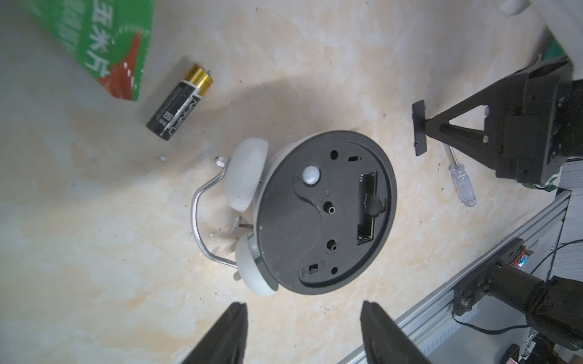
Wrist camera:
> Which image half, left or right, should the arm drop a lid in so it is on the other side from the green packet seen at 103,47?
right
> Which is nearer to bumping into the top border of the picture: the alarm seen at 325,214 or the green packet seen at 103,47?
the green packet
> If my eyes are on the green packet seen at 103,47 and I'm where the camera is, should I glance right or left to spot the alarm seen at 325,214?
right
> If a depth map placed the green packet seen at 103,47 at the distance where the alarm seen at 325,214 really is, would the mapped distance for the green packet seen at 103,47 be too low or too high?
too high
